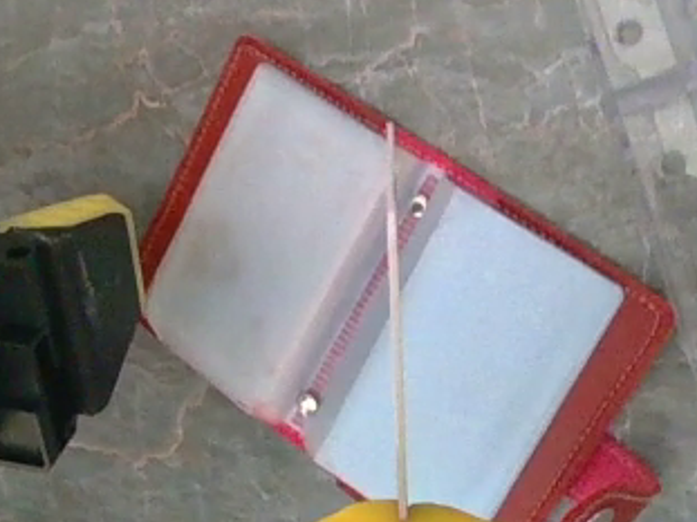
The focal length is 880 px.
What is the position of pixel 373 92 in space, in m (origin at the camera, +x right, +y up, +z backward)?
(0.008, 0.051, -0.263)

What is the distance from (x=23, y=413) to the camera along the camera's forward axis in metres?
0.239

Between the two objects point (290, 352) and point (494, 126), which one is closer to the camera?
point (494, 126)

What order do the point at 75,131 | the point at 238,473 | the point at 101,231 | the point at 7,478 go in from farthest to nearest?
the point at 7,478 > the point at 75,131 > the point at 238,473 > the point at 101,231

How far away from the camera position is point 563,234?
0.780 feet

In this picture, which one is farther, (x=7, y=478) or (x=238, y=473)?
(x=7, y=478)

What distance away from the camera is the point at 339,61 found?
0.268m

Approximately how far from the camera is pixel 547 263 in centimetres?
23.9

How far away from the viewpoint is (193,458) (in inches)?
12.10

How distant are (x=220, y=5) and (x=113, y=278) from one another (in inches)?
3.80

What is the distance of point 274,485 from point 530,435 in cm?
9.2

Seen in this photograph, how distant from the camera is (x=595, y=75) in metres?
0.231

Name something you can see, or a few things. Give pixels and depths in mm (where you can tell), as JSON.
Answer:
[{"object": "thin pale credit card", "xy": [395, 312]}, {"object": "card holder", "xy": [512, 334], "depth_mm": 246}]

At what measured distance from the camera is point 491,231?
9.69 inches

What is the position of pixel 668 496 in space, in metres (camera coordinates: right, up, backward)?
(0.086, -0.063, -0.232)

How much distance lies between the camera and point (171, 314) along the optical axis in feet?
0.973

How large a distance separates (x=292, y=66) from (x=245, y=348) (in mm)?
91

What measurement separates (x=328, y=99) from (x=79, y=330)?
0.323 feet
